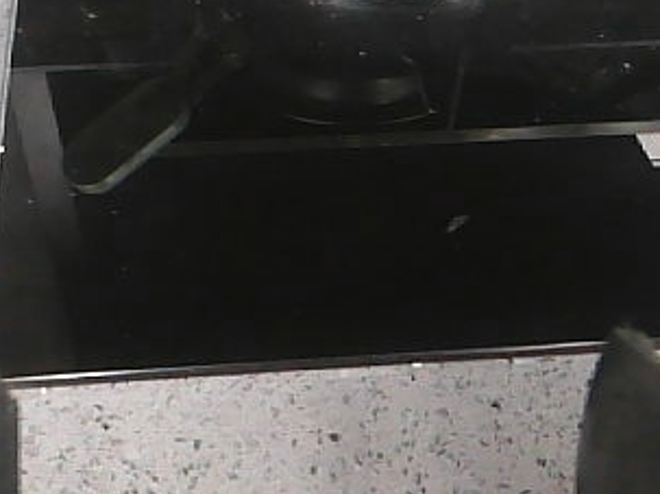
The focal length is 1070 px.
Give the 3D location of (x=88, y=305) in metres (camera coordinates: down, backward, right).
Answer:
(0.018, -0.322, -0.073)

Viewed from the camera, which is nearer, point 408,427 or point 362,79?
point 408,427

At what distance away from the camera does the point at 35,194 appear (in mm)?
345

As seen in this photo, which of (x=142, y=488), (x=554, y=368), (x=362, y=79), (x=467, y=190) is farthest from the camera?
(x=362, y=79)

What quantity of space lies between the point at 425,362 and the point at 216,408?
0.063 meters

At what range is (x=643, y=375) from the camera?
0.109m

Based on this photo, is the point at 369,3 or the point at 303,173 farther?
the point at 369,3

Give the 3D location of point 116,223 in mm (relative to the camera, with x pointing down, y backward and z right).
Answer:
(-8, -340, -68)

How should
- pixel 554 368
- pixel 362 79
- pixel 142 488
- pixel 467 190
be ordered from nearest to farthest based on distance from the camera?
pixel 142 488 → pixel 554 368 → pixel 467 190 → pixel 362 79

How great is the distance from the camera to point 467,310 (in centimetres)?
32.6

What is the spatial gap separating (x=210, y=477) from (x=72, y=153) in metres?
0.124

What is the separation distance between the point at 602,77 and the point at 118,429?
21.0cm

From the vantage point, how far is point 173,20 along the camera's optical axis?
1.290 feet

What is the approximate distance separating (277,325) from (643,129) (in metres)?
0.149

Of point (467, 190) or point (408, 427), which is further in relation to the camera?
point (467, 190)

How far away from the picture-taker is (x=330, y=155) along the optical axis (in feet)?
1.175

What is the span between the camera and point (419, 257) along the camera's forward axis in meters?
0.336

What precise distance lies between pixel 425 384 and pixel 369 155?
0.085 metres

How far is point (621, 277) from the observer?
335mm

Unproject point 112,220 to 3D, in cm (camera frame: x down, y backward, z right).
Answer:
(-0.8, -34.0, -6.9)

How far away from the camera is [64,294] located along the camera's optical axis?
324 mm

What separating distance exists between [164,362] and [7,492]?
20.4 cm

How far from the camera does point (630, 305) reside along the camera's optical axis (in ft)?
1.080
